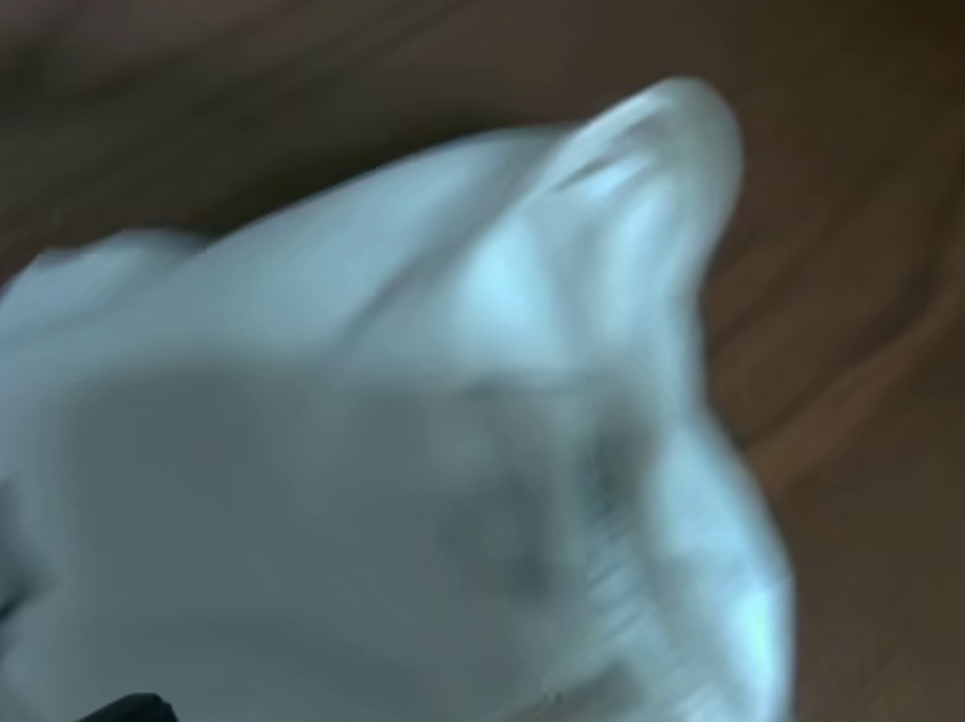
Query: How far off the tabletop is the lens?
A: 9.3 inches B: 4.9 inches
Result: A: 9.3 inches
